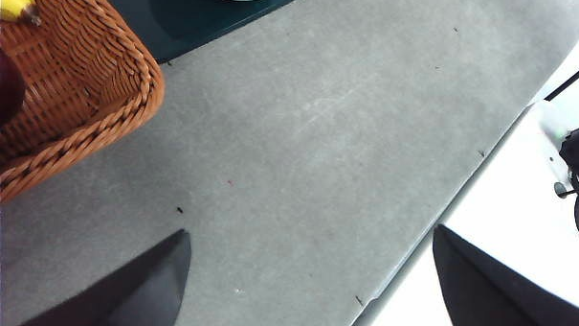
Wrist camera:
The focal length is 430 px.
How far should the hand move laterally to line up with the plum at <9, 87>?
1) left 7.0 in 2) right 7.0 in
1
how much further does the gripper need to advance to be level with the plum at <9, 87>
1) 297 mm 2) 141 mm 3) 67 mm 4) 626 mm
2
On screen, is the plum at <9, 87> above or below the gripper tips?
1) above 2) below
1
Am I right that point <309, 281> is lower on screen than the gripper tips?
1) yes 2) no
1
